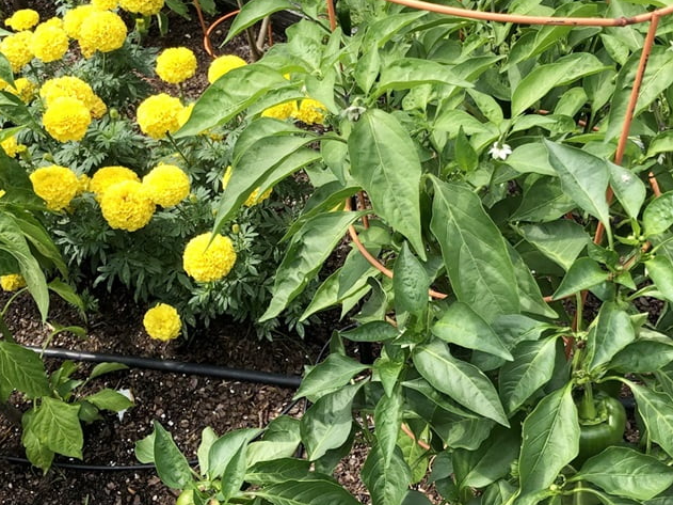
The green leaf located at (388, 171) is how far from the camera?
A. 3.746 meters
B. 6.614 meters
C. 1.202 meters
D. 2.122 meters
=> C.
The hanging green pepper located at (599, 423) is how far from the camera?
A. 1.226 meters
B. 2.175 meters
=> A.
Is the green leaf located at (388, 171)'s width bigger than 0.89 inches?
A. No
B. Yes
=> B.
